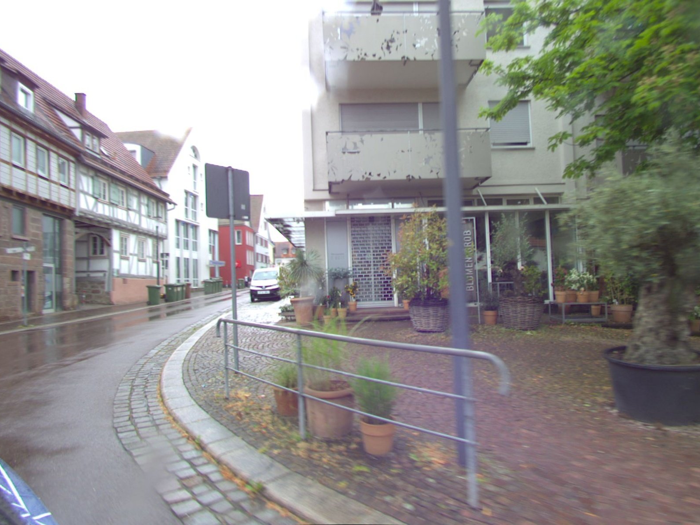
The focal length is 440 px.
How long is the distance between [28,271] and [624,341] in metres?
20.4

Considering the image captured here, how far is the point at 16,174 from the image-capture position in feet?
54.2

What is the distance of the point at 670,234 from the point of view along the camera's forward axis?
154 inches

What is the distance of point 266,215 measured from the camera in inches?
2891

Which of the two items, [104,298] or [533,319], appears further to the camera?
[104,298]

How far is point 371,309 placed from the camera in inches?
415

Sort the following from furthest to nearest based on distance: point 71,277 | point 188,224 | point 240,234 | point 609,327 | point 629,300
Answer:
point 240,234 > point 188,224 > point 71,277 > point 629,300 > point 609,327

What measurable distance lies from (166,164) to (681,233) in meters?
38.9

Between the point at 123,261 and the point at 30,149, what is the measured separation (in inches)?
368

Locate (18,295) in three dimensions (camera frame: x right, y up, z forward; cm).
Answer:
(-1270, -123, 1680)

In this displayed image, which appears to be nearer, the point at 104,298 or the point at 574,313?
the point at 574,313

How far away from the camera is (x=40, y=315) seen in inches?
653

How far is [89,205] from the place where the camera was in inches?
863

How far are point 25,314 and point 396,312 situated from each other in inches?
613

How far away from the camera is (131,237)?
1052 inches

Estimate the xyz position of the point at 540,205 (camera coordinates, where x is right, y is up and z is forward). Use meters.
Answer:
(4.87, 1.42, 11.14)

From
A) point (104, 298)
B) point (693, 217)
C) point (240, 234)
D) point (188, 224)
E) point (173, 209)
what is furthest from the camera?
point (240, 234)

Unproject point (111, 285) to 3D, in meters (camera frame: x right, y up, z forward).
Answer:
(-13.22, -1.21, 24.27)

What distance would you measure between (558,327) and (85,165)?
22.7 meters

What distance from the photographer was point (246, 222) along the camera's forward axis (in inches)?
2449

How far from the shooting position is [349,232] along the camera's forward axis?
11.7m

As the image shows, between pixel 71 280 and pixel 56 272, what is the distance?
1056 mm
